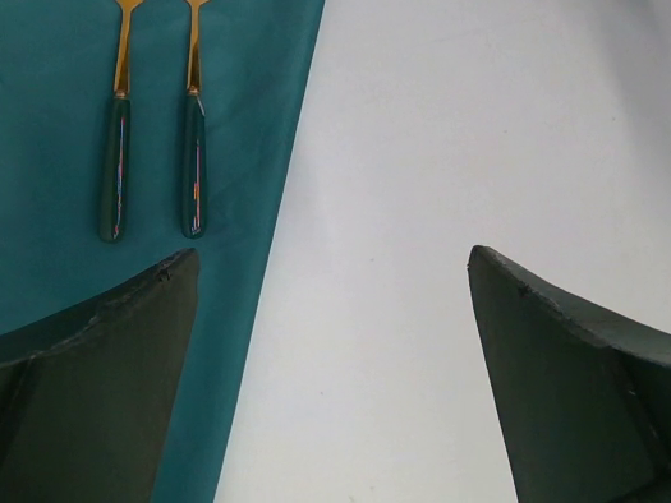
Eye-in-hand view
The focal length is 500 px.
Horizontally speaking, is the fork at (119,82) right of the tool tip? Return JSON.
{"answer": false}
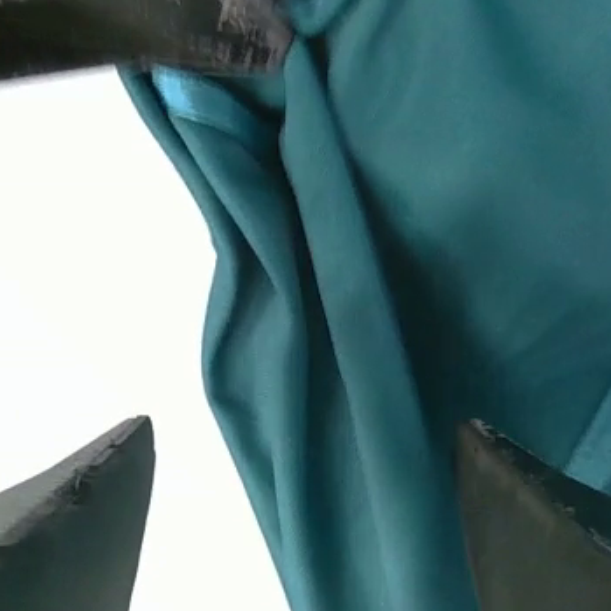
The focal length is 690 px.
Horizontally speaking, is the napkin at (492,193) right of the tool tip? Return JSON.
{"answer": true}
